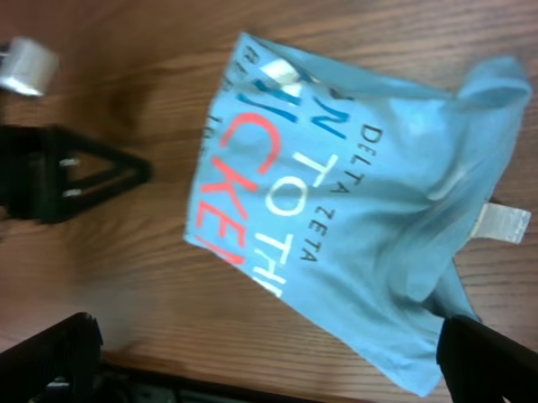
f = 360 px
Q1. Give the horizontal offset in the image from the fingertips to the blue fabric @ (345, 234). (Unit: millimeters)
A1. right: 61

Q2. Forward gap along the gripper's pointing direction between gripper tips and the blue fabric @ (345, 234)? (Unit: millimeters)
A2. 185

